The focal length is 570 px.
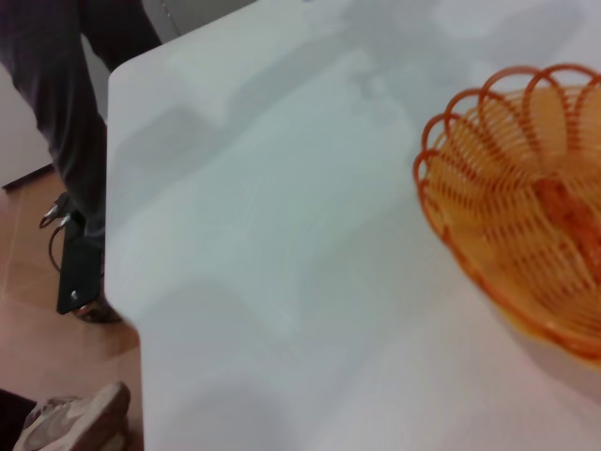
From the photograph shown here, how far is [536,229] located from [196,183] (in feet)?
0.87

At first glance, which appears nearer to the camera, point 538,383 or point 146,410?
point 538,383

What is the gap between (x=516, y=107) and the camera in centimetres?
32.0

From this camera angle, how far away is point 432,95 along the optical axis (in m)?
0.44

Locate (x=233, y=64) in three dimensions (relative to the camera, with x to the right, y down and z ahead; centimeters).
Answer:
(-7.5, -16.7, 58.5)

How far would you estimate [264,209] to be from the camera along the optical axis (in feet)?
1.34

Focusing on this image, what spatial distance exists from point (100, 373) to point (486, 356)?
127.7cm

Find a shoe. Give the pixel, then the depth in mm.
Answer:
(67, 417), 1074 mm

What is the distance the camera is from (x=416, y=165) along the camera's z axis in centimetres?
29.2

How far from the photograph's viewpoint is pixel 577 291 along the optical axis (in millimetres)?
262

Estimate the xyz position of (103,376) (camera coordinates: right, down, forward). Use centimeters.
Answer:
(-48.4, 35.4, 136.7)

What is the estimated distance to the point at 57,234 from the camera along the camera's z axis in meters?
1.82

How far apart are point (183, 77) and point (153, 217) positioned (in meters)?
0.22

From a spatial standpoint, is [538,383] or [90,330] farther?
[90,330]

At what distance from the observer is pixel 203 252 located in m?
0.40

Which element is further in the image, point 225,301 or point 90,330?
point 90,330

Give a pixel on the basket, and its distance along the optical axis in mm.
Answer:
[526,243], 285 mm

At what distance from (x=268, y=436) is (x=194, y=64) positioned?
0.44 meters

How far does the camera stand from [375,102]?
1.511 ft
